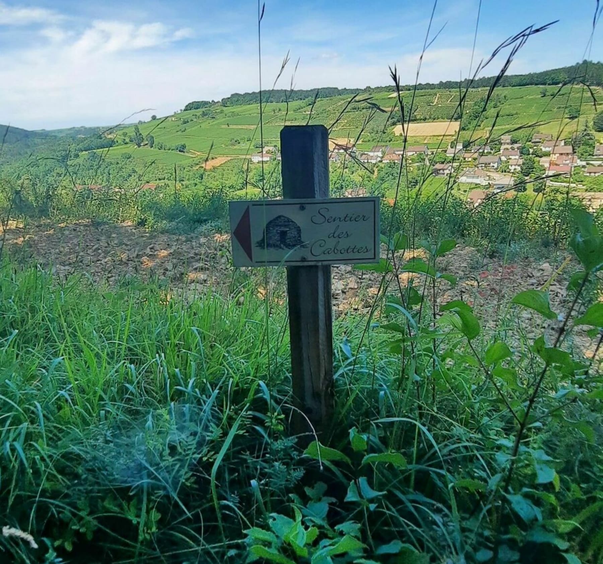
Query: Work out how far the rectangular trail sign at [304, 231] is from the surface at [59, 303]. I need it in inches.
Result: 35.5 in
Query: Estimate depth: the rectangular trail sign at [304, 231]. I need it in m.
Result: 1.313 m
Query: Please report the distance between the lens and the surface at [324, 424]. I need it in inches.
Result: 56.1 in
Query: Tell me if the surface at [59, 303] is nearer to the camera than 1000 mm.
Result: no
